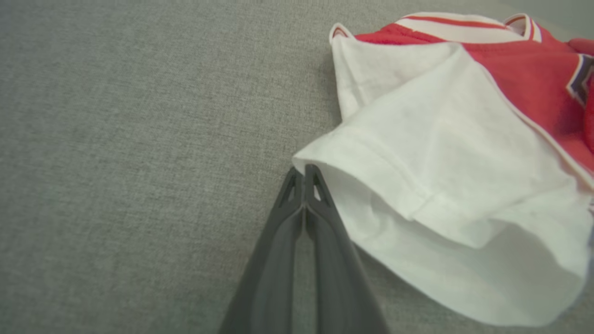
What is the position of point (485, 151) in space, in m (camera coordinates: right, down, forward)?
(0.087, -0.004, 0.101)

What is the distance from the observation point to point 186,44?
0.136m

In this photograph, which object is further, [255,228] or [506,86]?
[506,86]

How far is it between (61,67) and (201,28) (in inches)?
3.18

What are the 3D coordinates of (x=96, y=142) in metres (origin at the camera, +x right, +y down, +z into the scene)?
(-0.093, -0.008, 0.103)

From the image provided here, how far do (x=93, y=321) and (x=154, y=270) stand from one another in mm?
27

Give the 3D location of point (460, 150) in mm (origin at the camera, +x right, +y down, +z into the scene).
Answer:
(75, -4, 102)

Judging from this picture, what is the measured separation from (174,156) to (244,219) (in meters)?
0.044

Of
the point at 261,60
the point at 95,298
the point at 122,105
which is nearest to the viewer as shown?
the point at 95,298

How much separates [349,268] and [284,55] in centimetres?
12.8

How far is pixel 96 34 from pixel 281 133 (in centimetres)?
13.0

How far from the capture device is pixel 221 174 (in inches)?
4.15

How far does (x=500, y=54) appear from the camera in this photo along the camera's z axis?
0.420ft

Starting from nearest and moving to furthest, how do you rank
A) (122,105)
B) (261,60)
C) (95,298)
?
(95,298)
(122,105)
(261,60)

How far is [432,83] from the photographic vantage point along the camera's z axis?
0.104 meters

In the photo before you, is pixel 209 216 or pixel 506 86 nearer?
pixel 209 216

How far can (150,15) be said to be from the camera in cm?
14.4

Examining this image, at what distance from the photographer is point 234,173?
0.106 metres

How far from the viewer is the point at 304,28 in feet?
0.520

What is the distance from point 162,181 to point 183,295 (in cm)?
4.8

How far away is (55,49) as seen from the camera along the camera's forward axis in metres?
0.123

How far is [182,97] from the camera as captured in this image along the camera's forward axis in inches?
4.69

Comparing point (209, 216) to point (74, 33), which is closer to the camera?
point (209, 216)
